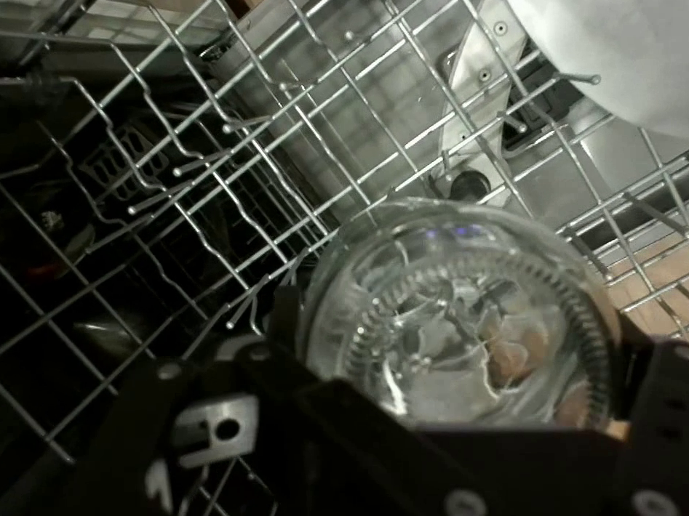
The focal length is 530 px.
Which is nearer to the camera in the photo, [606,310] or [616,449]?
[616,449]

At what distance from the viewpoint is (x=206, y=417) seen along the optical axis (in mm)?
109

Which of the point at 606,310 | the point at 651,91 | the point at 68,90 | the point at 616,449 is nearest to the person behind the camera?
the point at 616,449

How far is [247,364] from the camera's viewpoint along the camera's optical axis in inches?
4.48

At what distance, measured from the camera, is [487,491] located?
7.2 cm

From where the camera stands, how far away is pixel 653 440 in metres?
0.085

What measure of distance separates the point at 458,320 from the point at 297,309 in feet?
0.141

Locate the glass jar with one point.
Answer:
[449, 308]

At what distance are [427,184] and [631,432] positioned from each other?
0.320m

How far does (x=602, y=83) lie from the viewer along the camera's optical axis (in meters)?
0.311

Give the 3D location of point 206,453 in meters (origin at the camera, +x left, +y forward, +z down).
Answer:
(0.029, 0.113, 0.042)

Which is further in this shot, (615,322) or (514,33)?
(514,33)

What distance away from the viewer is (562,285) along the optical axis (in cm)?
13.2

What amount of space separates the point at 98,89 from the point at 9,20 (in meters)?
0.150

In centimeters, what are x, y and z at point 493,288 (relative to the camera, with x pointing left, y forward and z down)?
(-3.9, 14.0, 0.8)

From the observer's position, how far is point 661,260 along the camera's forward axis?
0.382m

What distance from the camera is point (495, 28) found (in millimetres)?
361
